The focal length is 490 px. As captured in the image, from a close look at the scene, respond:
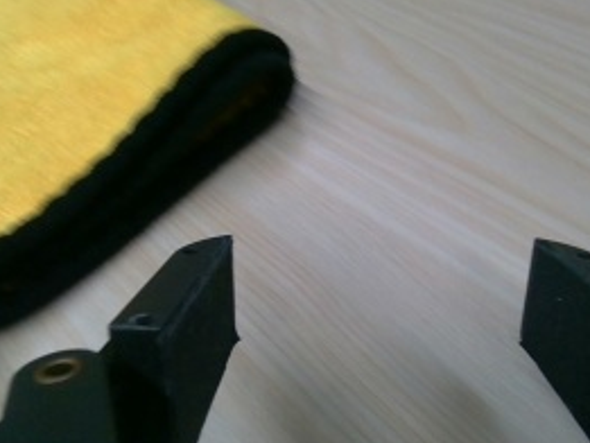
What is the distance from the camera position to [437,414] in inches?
4.57

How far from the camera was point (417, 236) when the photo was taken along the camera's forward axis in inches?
5.73

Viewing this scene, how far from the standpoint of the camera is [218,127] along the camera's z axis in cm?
16.5

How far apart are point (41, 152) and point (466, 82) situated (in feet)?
0.483

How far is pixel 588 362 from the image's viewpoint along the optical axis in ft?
0.241

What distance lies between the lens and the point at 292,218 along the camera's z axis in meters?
0.154

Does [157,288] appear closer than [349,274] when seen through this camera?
Yes

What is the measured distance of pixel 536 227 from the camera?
143 mm

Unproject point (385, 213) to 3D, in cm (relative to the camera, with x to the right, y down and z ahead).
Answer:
(2.8, -0.2, 15.1)

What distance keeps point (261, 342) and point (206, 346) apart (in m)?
0.053

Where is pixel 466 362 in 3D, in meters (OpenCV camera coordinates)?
(0.044, 0.036, 0.123)

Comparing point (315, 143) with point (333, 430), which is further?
point (315, 143)

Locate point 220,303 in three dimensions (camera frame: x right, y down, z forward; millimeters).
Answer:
(-13, 14, 87)

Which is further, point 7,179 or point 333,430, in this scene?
point 7,179

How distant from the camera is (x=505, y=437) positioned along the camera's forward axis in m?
0.112

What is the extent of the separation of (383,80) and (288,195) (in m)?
0.064

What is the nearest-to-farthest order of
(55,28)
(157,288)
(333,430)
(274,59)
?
(157,288)
(333,430)
(274,59)
(55,28)

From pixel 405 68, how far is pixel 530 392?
12.5cm

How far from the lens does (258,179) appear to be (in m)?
0.164

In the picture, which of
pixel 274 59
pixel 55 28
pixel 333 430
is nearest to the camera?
pixel 333 430

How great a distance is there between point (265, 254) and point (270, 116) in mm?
57

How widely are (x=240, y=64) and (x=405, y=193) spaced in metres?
0.067

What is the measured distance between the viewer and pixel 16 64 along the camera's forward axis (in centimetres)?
18.9
